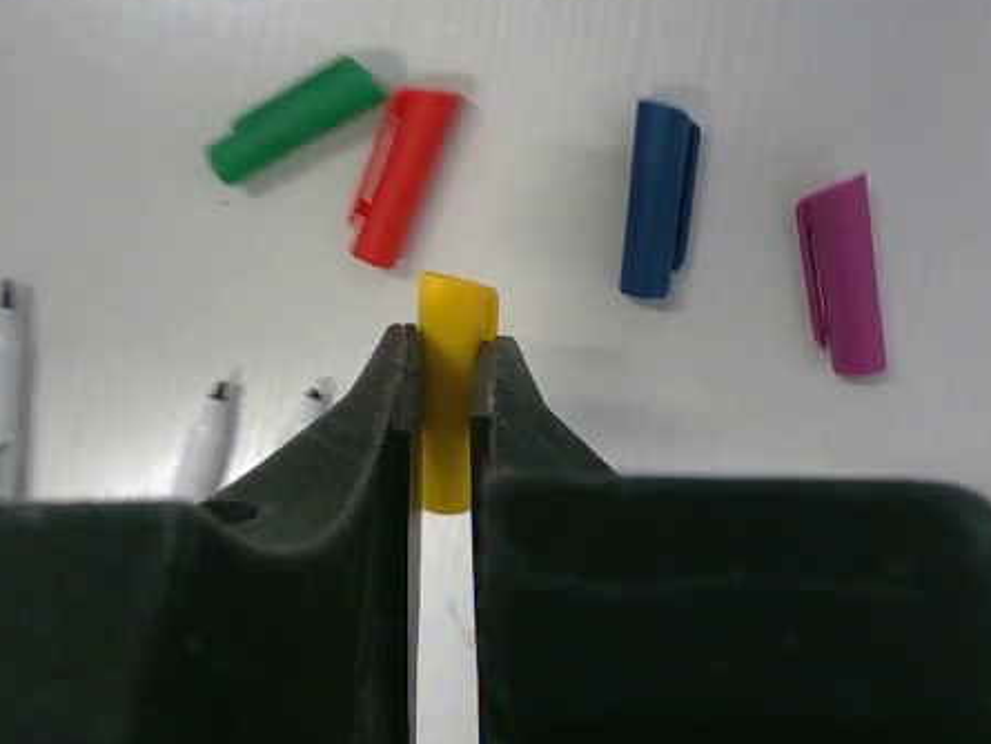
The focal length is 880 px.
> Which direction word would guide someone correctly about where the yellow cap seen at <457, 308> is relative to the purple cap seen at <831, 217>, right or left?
left
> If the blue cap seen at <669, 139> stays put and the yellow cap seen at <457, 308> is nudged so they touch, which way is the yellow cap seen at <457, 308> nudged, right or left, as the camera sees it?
right
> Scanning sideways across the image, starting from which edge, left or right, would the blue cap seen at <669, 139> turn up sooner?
right
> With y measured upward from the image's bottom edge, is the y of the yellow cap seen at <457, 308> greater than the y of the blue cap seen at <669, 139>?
no
